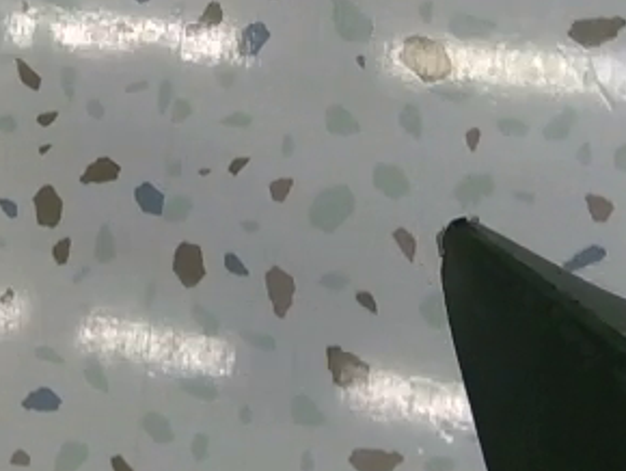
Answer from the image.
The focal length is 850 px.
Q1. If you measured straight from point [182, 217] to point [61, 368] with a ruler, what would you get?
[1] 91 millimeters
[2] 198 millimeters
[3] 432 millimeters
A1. 1

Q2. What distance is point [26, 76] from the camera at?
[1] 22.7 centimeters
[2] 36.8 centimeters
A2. 2

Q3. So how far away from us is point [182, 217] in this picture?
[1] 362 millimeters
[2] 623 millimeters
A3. 1

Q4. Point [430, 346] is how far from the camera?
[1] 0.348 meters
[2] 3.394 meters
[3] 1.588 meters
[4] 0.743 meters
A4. 1

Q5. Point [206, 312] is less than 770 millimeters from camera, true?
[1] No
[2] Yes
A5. 2

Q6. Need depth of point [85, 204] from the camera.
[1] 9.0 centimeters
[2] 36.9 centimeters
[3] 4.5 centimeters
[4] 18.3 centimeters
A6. 2

